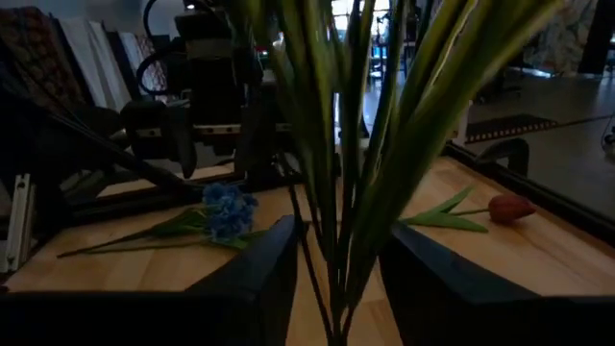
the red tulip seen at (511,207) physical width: 32 millimetres.
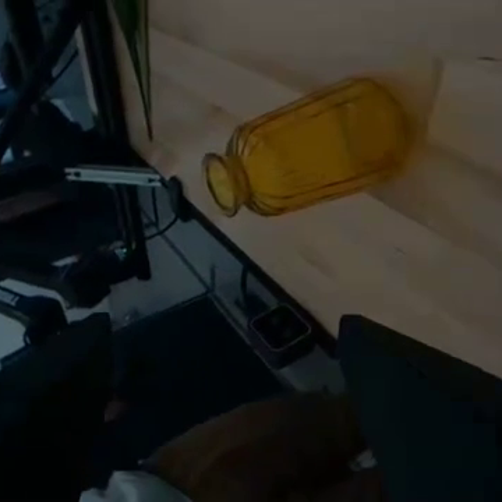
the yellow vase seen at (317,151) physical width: 54 millimetres.
